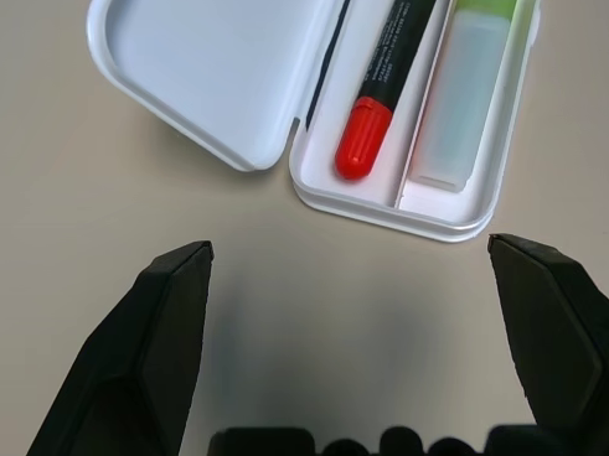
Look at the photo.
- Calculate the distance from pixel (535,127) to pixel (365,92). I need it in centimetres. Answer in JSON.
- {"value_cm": 7.7}
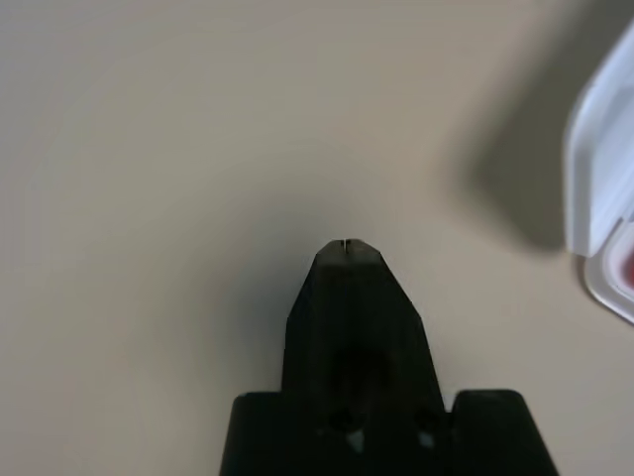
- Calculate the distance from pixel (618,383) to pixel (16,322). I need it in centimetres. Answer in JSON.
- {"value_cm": 27.6}
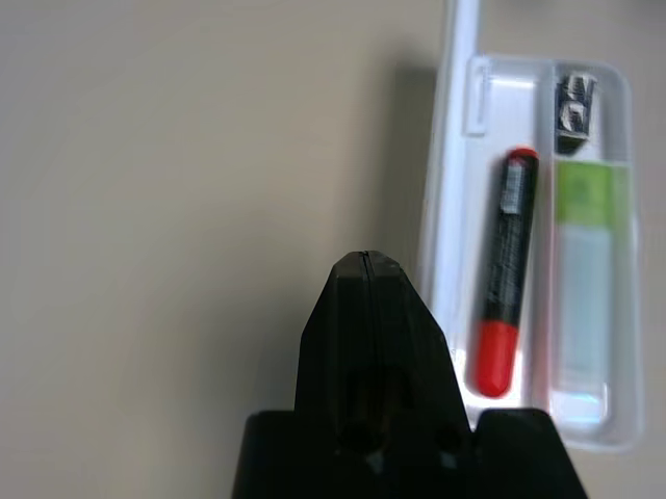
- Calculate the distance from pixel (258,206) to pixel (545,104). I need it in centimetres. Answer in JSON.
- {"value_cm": 17.1}
